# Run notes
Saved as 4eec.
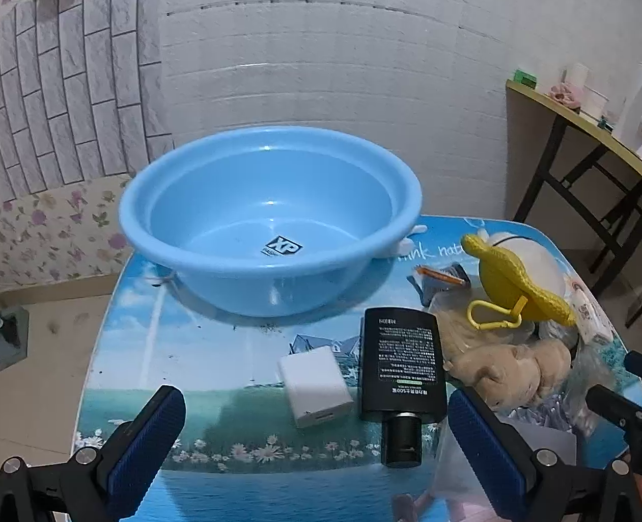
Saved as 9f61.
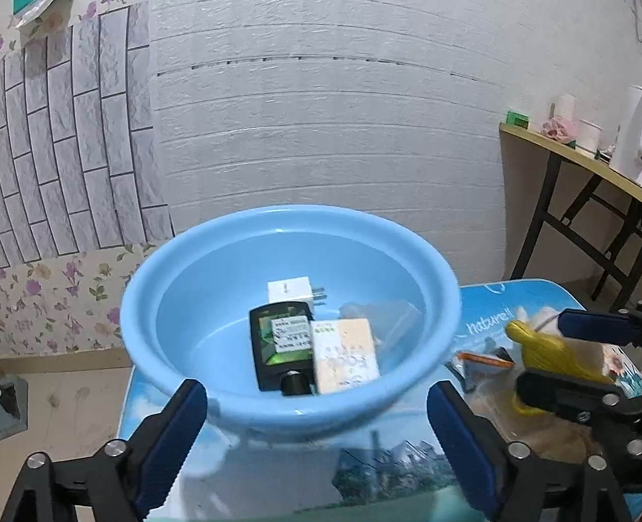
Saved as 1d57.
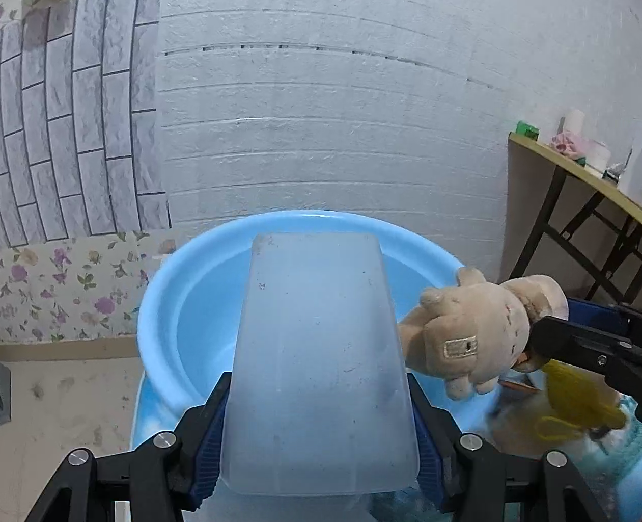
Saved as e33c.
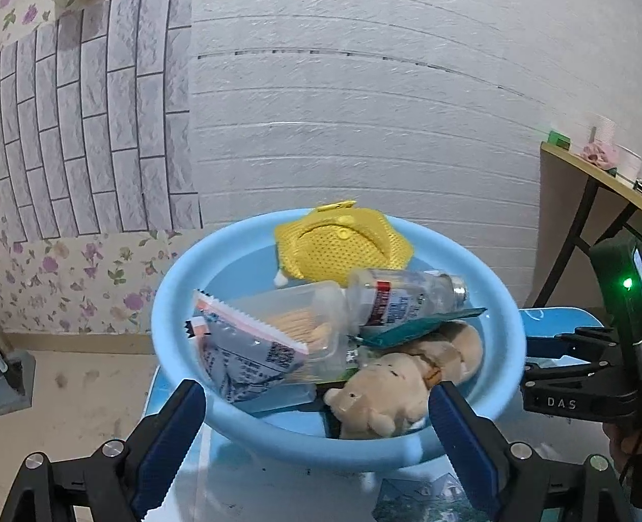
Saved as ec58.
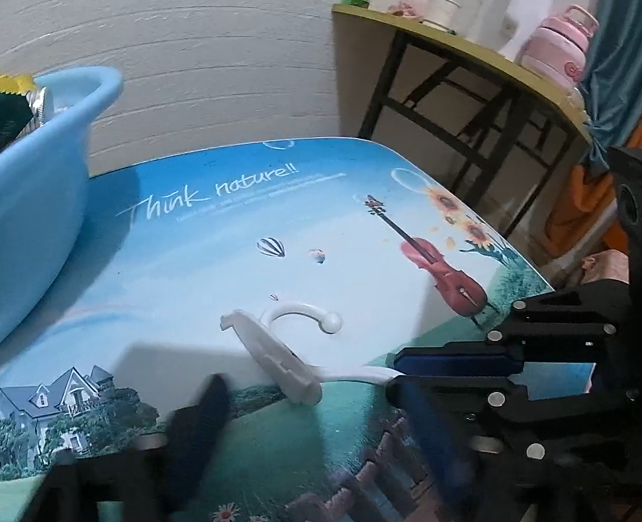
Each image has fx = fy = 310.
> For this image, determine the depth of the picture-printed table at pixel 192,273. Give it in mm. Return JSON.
{"estimate_mm": 158}
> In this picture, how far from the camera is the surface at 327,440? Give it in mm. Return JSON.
{"estimate_mm": 111}
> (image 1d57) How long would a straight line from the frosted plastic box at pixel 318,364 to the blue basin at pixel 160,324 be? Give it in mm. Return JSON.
{"estimate_mm": 124}
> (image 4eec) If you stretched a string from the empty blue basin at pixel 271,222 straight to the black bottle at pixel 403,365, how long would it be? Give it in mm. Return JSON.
{"estimate_mm": 220}
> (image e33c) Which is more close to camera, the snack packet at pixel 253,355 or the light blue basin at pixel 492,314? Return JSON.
{"estimate": "snack packet"}
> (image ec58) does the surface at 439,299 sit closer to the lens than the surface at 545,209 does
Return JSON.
{"estimate": true}
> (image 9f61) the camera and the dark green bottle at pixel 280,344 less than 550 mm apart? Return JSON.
{"estimate": true}
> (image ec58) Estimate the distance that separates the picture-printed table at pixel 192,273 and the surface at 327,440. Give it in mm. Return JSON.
{"estimate_mm": 109}
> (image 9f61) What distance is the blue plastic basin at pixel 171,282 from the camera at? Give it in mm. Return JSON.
{"estimate_mm": 252}
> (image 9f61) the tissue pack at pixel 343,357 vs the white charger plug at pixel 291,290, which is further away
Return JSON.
{"estimate": "white charger plug"}
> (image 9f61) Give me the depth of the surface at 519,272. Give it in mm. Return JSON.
{"estimate_mm": 905}
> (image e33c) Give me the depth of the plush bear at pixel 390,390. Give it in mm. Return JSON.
{"estimate_mm": 150}
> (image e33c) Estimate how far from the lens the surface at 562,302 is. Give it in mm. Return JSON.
{"estimate_mm": 1044}
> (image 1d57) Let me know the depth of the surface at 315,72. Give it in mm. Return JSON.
{"estimate_mm": 557}
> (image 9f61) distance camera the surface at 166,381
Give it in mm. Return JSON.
{"estimate_mm": 136}
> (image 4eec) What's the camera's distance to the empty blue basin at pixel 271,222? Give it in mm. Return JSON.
{"estimate_mm": 349}
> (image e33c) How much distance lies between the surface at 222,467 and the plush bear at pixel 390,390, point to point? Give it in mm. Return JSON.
{"estimate_mm": 130}
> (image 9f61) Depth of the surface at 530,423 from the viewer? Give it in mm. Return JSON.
{"estimate_mm": 167}
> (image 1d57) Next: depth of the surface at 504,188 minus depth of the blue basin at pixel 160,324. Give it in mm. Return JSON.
{"estimate_mm": 654}
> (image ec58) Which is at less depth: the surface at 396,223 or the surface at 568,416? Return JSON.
{"estimate": "surface at 568,416"}
